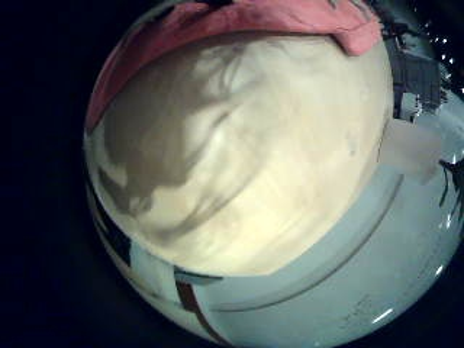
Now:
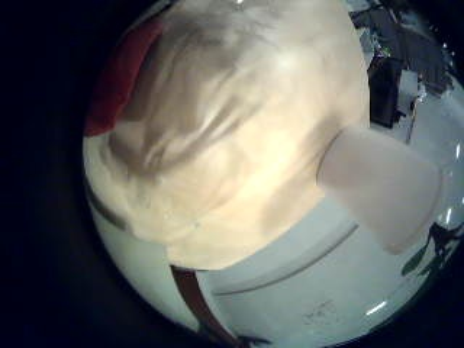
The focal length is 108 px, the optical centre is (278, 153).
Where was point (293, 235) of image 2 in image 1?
[323, 237]
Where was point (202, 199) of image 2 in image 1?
[364, 128]
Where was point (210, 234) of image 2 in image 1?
[344, 177]
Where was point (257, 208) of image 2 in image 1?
[367, 154]
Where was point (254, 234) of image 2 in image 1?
[350, 193]
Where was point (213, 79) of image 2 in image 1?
[376, 75]
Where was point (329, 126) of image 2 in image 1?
[386, 115]
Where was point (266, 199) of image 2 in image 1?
[371, 148]
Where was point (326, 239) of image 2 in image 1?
[357, 235]
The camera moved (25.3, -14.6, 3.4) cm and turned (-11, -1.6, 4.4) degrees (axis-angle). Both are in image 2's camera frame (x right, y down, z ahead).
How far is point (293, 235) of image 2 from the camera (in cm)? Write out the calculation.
Match in image 1: (323, 237)
Lens distortion: too large to triangulate
Depth by eye ≈ 62.9 cm
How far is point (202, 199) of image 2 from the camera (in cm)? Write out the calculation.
Match in image 1: (364, 128)
Lens distortion: too large to triangulate
Depth by eye ≈ 11.2 cm
